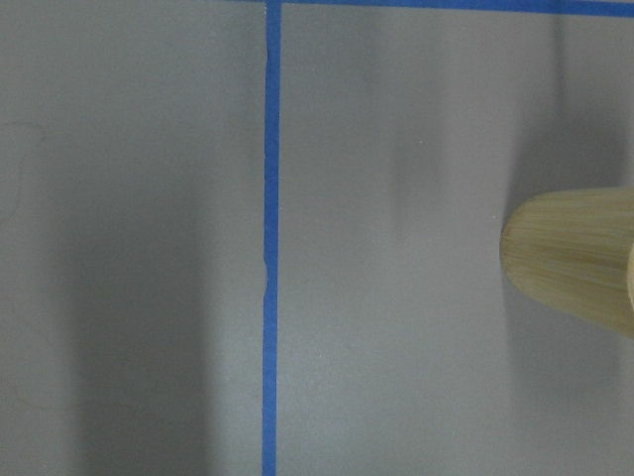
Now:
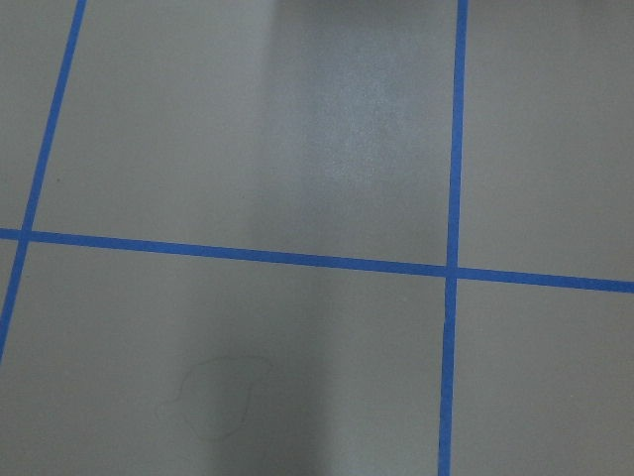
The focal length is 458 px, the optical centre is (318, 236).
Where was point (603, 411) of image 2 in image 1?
[456, 156]
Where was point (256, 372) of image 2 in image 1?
[26, 143]
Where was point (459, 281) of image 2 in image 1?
[284, 5]
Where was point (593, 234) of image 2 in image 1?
out of view
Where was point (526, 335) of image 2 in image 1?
[369, 72]
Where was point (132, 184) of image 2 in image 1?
out of view
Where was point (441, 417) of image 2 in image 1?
[266, 179]
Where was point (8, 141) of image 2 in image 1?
out of view
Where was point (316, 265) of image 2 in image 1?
out of view
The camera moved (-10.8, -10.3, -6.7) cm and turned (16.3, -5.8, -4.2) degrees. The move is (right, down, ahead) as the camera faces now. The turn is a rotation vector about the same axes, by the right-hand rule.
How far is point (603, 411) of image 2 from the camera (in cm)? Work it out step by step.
In image 1: (456, 156)
Lens distortion: small
With the camera's turn undone = (456, 156) rotated by (-16.3, 5.8, 4.2) degrees = (508, 299)
Shift in y = 299 - 411 = -112 px
Pixels from centre = 299 - 236 = 63 px
Depth = (focal length * move down - pixels from centre * move ahead) / shift = (458 * (-10.3) - 63 * (-6.7)) / (-112) = (-4717.4 - (-422.1)) / (-112) = -4295.3 / (-112) = 38.4 cm
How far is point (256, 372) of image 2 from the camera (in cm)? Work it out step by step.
In image 1: (26, 143)
Lens distortion: small
With the camera's turn undone = (26, 143) rotated by (-16.3, 5.8, 4.2) degrees = (95, 258)
Shift in x = 95 - 256 = -161 px
Pixels from centre = 95 - 318 = -223 px
Depth = (focal length * move right - pixels from centre * move ahead) / shift = (458 * (-10.8) - (-223) * (-6.7)) / (-161) = (-4946.4 - 1494.1) / (-161) = -6440.5 / (-161) = 40.0 cm
